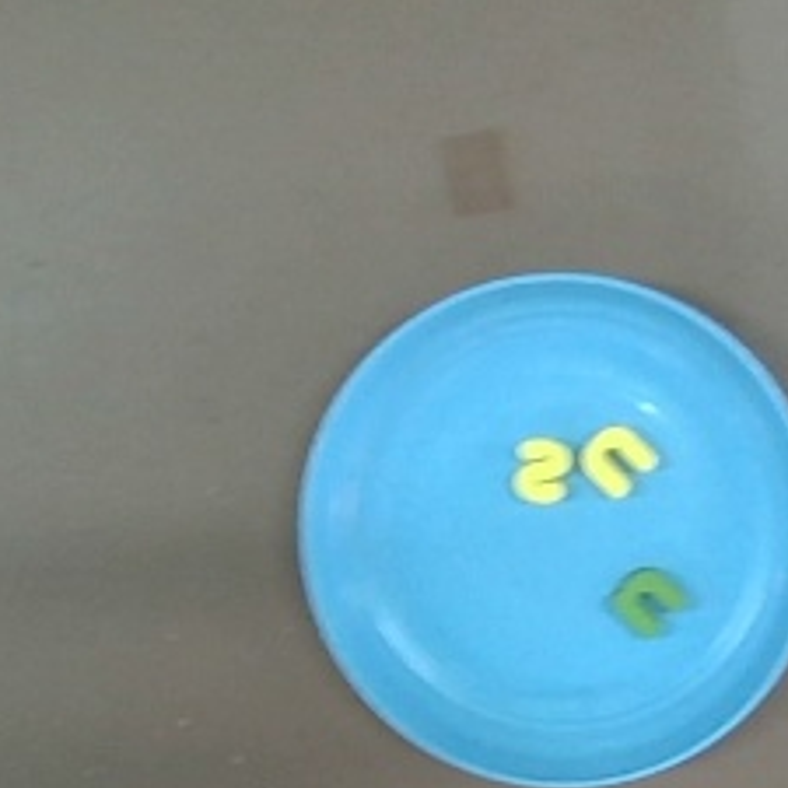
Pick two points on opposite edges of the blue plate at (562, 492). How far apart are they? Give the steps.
Physical size: about 19.7 cm
Edge pixels: (562, 274), (562, 786)
Size in pixels = 786 - 274 = 512 px
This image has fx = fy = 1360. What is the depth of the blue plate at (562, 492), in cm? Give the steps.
Distance from the camera = focal length * physical size / size in pixels = 1360 * 19.7 / 512 = 52.3 cm
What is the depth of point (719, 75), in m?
0.499
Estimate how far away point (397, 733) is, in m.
0.557
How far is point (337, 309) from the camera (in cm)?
52.4
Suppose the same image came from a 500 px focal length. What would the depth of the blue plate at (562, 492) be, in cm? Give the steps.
Distance from the camera = focal length * physical size / size in pixels = 500 * 19.7 / 512 = 19.2 cm
